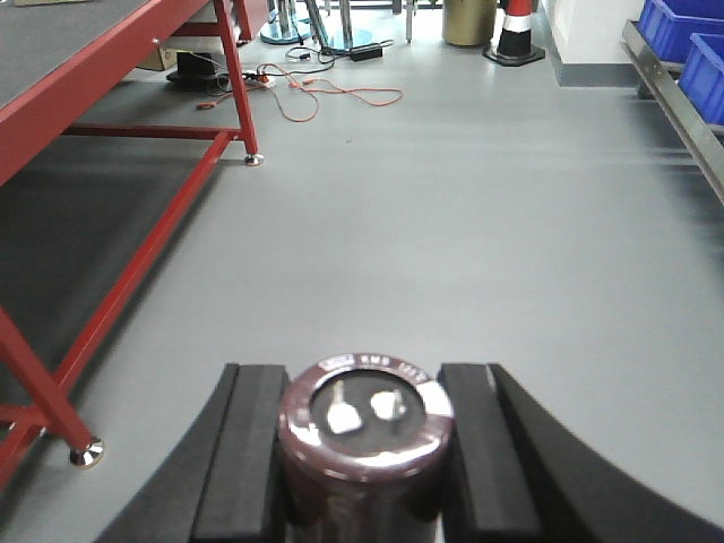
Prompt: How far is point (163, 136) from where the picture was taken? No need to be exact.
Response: The depth is 221cm.

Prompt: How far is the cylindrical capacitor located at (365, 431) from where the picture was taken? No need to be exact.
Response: The depth is 9cm.

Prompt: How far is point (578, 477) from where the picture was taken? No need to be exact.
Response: The depth is 8cm.

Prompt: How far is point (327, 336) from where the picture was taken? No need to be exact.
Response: The depth is 156cm.

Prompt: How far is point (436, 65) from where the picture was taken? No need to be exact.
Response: The depth is 292cm.

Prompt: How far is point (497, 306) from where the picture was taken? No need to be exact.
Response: The depth is 162cm.

